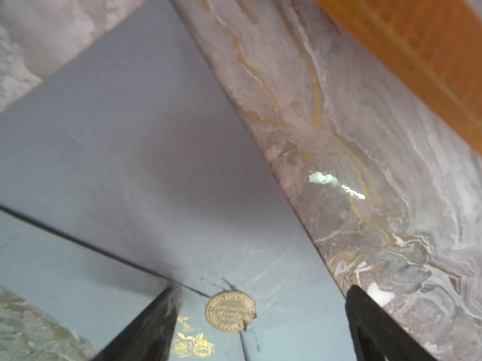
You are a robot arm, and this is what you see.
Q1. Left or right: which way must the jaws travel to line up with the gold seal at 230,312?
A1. left

